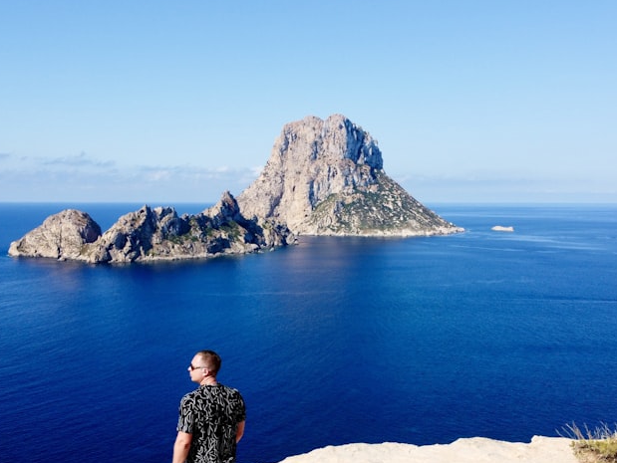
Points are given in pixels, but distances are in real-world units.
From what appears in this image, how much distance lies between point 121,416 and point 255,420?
40.3 ft

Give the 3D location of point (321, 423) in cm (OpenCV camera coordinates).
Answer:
(119, 1765, 4982)

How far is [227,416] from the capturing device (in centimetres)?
783

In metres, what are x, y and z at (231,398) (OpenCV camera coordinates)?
(-1.09, 2.42, 7.89)

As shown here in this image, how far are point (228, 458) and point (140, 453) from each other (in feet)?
131

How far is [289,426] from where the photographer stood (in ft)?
161

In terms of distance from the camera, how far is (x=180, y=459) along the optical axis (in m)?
7.43

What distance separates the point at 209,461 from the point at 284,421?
44.8 metres

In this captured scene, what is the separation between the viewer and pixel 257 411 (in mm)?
52493

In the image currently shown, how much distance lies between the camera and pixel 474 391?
56789 mm

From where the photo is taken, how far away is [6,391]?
55390 mm

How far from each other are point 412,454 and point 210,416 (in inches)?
343

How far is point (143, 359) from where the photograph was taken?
69.5 metres

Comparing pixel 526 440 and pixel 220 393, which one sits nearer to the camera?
pixel 220 393

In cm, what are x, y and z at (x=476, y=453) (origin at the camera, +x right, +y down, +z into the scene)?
(445, 591, 1428)

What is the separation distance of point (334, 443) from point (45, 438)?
2363 centimetres

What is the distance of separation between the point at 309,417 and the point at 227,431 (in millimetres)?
45835

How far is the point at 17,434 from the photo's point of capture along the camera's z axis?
45.7m

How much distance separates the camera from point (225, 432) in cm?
777
